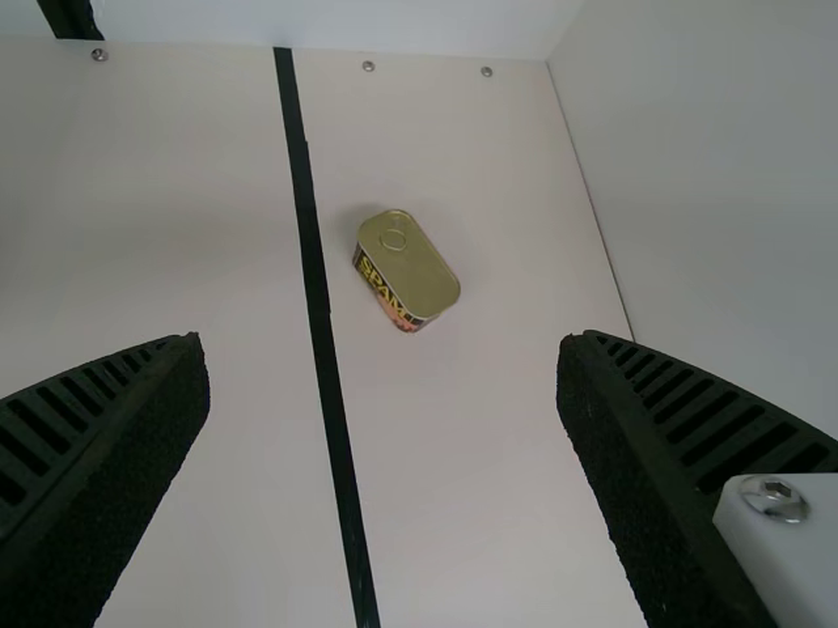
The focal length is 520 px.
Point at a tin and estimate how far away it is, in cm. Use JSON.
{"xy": [413, 270], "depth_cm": 43.3}
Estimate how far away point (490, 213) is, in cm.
53.1
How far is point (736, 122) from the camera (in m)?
0.402
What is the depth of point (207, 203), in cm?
45.6
